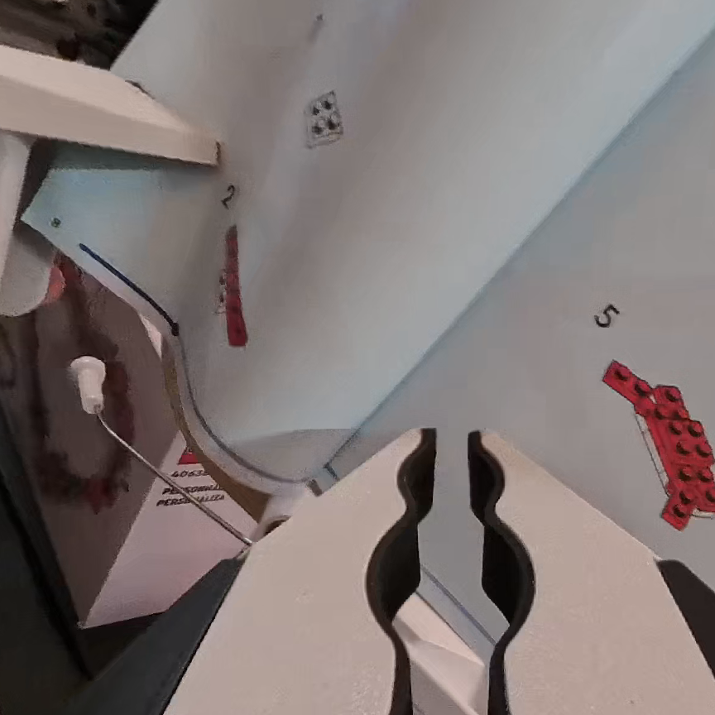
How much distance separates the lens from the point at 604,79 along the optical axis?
0.14 meters

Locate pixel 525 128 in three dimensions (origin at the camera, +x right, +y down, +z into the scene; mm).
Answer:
(36, -44, 144)

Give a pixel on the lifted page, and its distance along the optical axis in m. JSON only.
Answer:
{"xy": [477, 44], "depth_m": 0.144}

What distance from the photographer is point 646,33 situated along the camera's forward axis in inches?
5.44

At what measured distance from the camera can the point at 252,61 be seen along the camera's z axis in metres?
0.17

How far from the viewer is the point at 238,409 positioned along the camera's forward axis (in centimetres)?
16.8

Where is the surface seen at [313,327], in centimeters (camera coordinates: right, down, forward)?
(-0.8, -0.5, 15.8)

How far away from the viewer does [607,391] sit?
0.15 metres

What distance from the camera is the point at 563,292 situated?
15.2 cm

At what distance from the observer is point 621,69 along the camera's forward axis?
0.461 ft

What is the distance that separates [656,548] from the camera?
0.455ft
